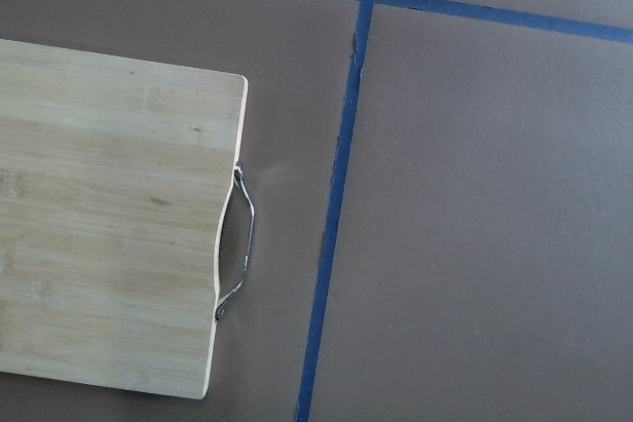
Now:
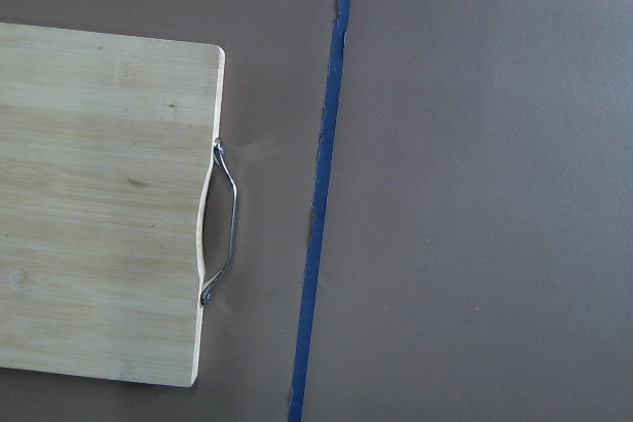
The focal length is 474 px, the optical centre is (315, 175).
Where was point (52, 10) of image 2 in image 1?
[86, 35]
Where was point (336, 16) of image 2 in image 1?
[354, 52]
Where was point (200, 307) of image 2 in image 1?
[214, 322]
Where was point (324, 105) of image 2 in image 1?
[339, 134]
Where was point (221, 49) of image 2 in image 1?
[245, 79]
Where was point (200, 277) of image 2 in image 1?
[216, 293]
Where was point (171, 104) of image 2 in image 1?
[196, 128]
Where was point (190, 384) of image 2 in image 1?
[201, 396]
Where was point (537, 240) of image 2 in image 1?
[535, 269]
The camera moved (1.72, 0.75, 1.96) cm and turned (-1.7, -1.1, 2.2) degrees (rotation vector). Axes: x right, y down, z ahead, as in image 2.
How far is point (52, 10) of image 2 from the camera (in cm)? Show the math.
Match in image 1: (86, 35)
Lens distortion: small
Without the rotation = (86, 35) rotated by (1.7, 1.1, -2.2) degrees = (90, 30)
Disparity in x = 90 - 52 = 38 px
Pixels from centre = 90 - 315 = -225 px
Depth = (focal length * move right - pixels from centre * move ahead) / disparity = (474 * 1.72 - (-225) * 1.96) / 38 = (815.28 - (-441)) / 38 = 1256.28 / 38 = 33.1 cm
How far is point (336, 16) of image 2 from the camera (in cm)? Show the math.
Match in image 1: (354, 52)
Lens distortion: small
Without the rotation = (354, 52) rotated by (1.7, 1.1, -2.2) degrees = (358, 35)
Disparity in x = 358 - 336 = 22 px
Pixels from centre = 358 - 315 = 43 px
Depth = (focal length * move right - pixels from centre * move ahead) / disparity = (474 * 1.72 - 43 * 1.96) / 22 = (815.28 - 84.28) / 22 = 731 / 22 = 33.2 cm
